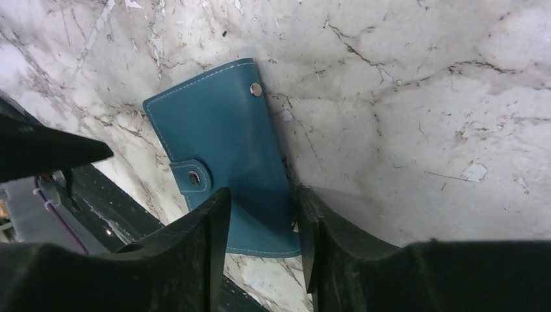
[INFO] more distant: point x=106, y=22 or point x=415, y=65: point x=106, y=22
[INFO] farther from lens, point x=329, y=258 or point x=437, y=174: point x=437, y=174
[INFO] distance camera to point x=162, y=248: 0.071 meters
[INFO] d(point x=415, y=65, point x=329, y=258): 0.079 meters
[INFO] point x=403, y=25 depth value: 0.100 meters
[INFO] Distance (point x=162, y=248, point x=437, y=174): 0.103 meters
[INFO] point x=530, y=231 z distance from camera: 0.101 meters
[INFO] d(point x=403, y=25, point x=106, y=22): 0.200 meters
